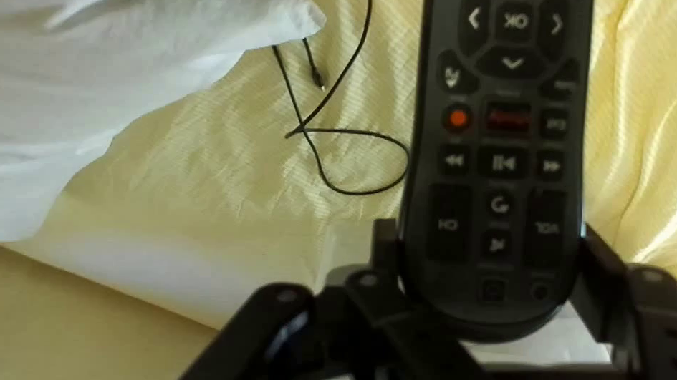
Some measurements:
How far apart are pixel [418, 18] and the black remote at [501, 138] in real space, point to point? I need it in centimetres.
51.0 centimetres.
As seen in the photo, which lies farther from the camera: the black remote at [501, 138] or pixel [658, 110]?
Pixel [658, 110].
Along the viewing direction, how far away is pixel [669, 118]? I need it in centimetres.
67.6 centimetres.
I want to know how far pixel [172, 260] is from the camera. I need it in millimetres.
1047 millimetres.
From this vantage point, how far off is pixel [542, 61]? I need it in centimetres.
13.1 centimetres.
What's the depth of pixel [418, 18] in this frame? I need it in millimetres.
606 millimetres.
